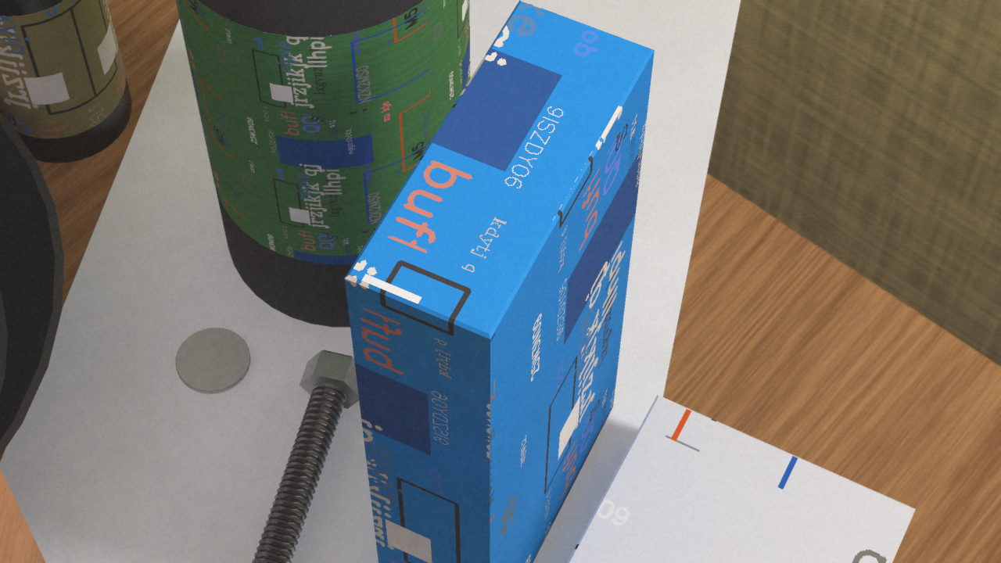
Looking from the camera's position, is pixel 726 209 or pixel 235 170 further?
pixel 726 209

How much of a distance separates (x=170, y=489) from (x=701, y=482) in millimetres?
173

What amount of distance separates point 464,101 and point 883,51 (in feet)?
1.603

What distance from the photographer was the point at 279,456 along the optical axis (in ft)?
2.048

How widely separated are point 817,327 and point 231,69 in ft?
0.759

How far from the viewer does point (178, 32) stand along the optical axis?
0.722 m

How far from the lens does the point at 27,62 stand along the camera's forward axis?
2.105 feet

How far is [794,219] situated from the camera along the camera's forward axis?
1058mm

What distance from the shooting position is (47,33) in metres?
0.632

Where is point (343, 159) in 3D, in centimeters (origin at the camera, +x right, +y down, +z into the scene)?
(-4.7, -3.7, 56.9)

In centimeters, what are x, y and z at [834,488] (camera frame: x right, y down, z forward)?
(10.5, 6.5, 58.9)

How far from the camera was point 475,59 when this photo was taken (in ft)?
2.348

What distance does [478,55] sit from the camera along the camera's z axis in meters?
0.717

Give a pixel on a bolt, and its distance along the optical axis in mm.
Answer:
(308,452), 609 mm

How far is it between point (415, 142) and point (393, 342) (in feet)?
0.449

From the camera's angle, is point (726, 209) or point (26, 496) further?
point (726, 209)

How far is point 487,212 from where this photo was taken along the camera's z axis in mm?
448

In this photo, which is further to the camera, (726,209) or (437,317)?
(726,209)
